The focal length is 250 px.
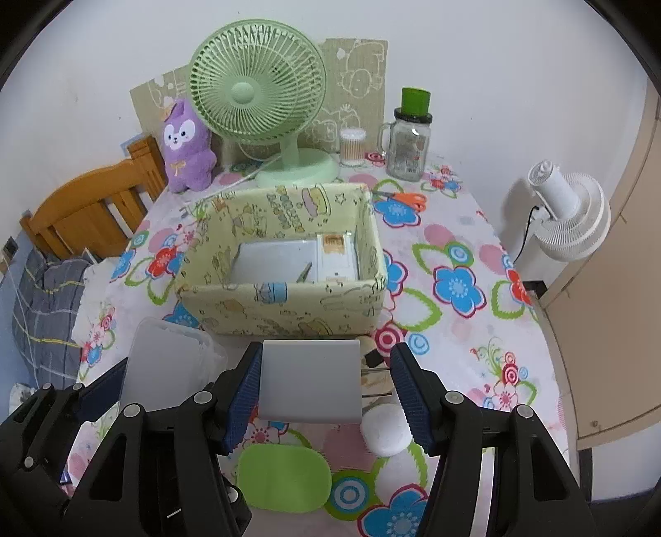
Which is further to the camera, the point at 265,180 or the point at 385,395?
the point at 265,180

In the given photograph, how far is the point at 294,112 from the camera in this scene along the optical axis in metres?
0.298

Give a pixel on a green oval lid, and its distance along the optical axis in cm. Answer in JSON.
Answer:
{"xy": [285, 479], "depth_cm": 18.7}

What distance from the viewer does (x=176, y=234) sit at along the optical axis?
0.409 metres

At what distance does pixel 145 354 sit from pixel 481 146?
771 mm

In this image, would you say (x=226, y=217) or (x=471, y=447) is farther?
(x=226, y=217)

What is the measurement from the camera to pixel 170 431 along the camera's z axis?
60 millimetres

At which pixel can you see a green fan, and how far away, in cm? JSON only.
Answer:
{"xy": [258, 91], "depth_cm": 25.8}

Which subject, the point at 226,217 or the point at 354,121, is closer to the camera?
the point at 226,217

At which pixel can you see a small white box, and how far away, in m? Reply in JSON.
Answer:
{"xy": [335, 260], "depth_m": 0.311}

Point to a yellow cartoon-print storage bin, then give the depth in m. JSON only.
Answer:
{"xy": [285, 306], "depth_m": 0.221}

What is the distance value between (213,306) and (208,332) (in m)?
0.088

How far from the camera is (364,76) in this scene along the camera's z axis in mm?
405

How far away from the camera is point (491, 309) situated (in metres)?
0.292

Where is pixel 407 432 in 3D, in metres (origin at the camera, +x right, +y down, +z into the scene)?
(0.074, 0.141, 0.202)

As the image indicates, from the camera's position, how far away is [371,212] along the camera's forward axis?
0.259 m

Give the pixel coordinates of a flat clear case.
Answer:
(273, 260)

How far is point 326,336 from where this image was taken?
28.1 cm

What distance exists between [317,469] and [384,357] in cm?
14.0

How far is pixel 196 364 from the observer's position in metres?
0.113

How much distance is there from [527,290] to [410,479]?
4.684ft

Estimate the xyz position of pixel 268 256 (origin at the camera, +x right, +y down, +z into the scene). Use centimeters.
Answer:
(-8.4, -3.7, 34.7)

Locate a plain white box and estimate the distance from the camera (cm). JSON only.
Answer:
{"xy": [310, 380], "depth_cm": 10.4}
